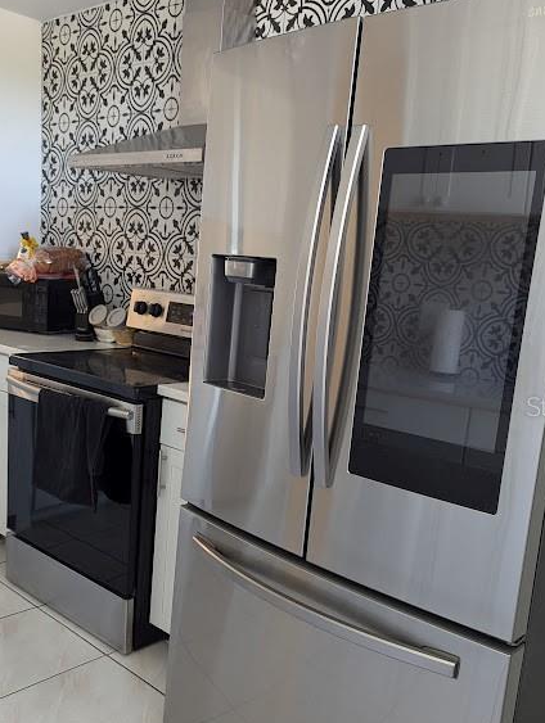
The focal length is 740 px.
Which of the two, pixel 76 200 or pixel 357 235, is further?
pixel 76 200

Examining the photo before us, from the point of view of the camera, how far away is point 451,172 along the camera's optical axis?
1332 millimetres

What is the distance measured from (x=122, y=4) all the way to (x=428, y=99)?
2405 mm

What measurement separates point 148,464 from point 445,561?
117 centimetres

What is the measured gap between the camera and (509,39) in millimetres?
1248

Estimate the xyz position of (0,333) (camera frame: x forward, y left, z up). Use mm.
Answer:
(3228, 1194, 122)

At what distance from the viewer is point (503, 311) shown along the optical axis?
1.27 meters

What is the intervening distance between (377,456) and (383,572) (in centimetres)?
23

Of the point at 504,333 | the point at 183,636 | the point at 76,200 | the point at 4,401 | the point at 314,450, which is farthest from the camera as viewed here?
the point at 76,200

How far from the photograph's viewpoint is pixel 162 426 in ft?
7.50

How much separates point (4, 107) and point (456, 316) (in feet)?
9.88

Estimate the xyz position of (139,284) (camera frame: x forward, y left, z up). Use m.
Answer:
(3.26, 0.59, 0.34)

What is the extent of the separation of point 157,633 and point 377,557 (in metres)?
1.28

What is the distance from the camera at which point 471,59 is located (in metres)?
1.29

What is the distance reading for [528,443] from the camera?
1231mm

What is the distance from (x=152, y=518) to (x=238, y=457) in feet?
2.44

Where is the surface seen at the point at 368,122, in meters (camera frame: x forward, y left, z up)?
(1.42, -0.18, 0.45)

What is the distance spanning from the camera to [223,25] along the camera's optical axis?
2718 millimetres

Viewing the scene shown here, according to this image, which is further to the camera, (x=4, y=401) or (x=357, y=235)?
(x=4, y=401)

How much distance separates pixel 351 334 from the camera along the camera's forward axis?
1450 millimetres

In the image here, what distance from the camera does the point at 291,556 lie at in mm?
1607

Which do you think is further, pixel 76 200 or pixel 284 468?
pixel 76 200

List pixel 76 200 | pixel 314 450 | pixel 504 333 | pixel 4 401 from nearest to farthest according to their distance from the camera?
pixel 504 333, pixel 314 450, pixel 4 401, pixel 76 200
